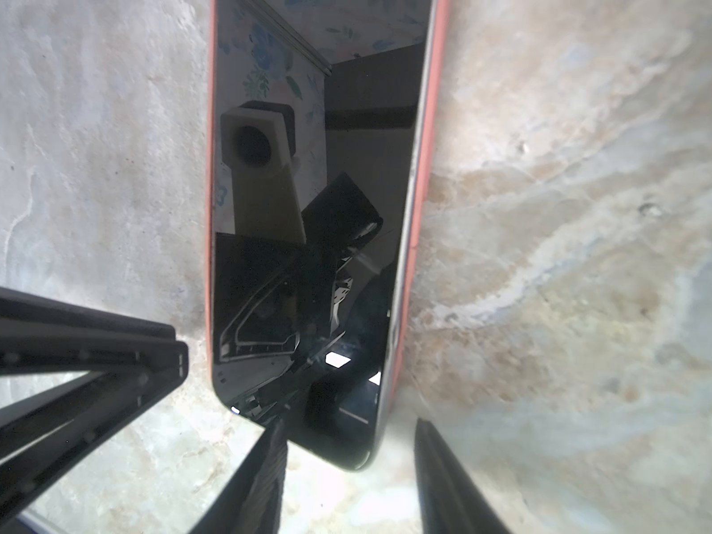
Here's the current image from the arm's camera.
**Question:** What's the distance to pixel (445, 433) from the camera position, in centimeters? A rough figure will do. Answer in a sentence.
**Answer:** Pixel (445, 433) is at a depth of 10 cm.

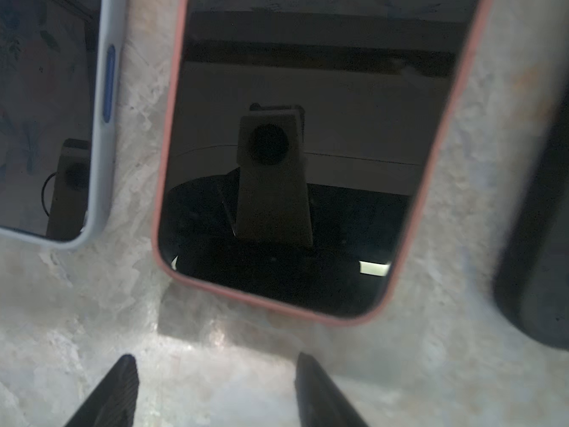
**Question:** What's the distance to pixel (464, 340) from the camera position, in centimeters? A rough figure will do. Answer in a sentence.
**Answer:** Pixel (464, 340) is at a depth of 11 cm.

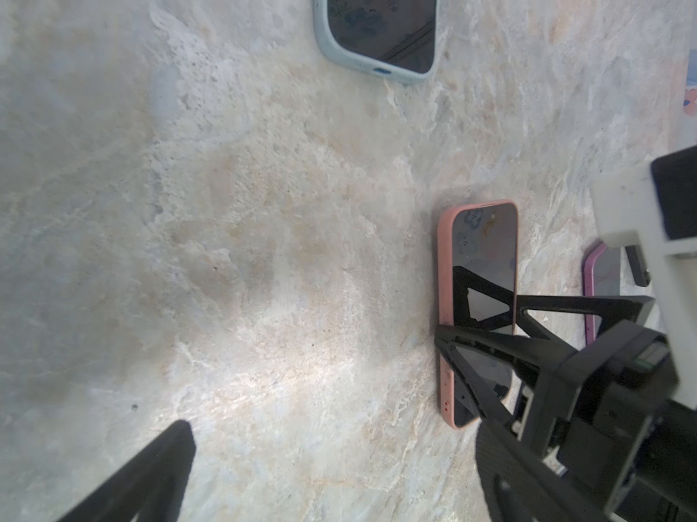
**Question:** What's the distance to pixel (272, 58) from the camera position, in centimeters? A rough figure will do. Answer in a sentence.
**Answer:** Pixel (272, 58) is at a depth of 13 cm.

